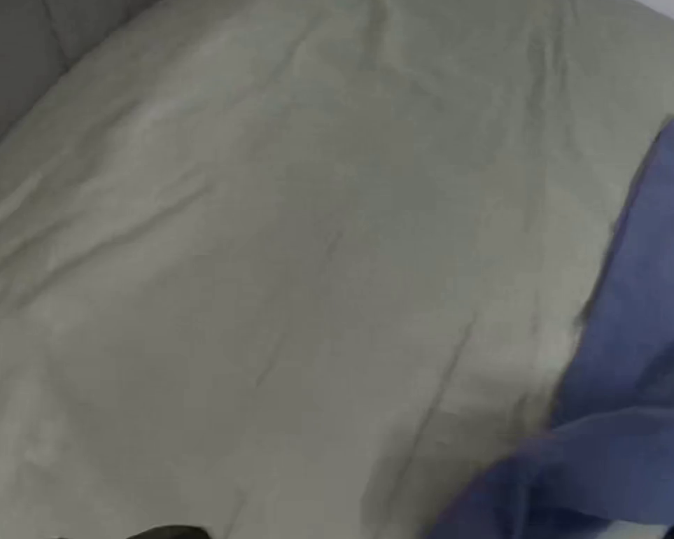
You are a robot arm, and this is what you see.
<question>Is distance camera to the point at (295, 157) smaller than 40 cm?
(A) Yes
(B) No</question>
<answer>(A) Yes</answer>
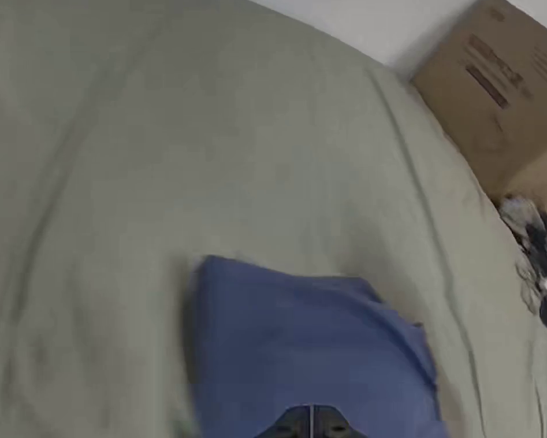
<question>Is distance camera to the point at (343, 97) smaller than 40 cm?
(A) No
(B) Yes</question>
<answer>(A) No</answer>
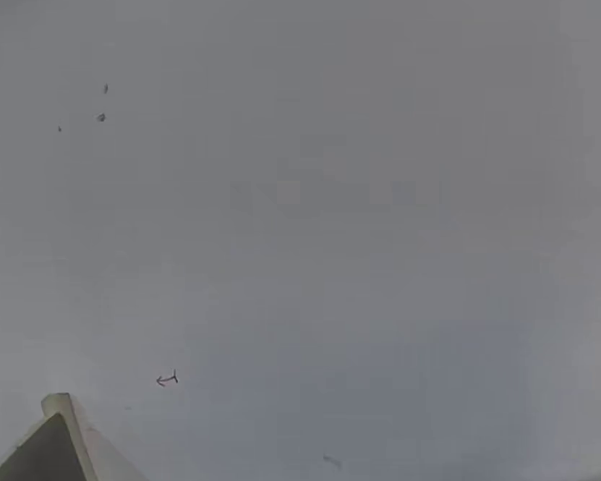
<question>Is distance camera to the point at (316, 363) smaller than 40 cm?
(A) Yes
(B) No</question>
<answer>(B) No</answer>
